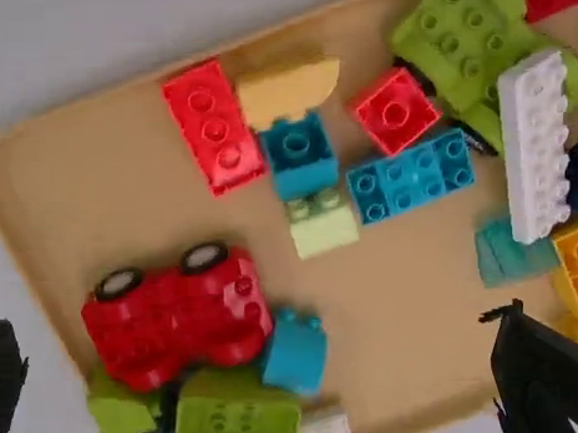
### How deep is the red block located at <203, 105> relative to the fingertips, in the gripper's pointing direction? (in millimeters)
165 mm

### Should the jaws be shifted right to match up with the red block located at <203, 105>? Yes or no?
no

